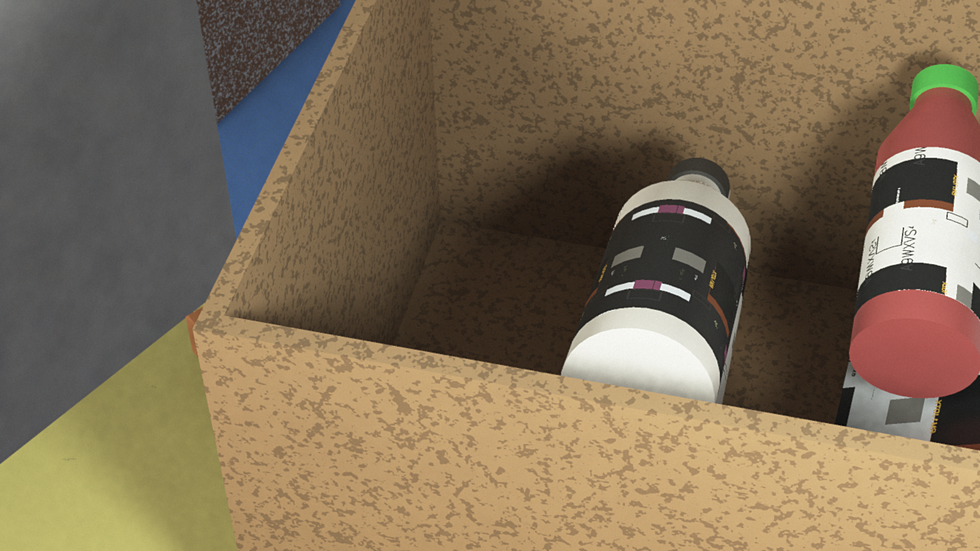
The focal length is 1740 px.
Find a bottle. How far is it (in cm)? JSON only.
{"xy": [667, 288], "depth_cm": 69.7}
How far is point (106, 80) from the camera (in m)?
1.299
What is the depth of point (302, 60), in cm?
258.5
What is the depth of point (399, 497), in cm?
69.2
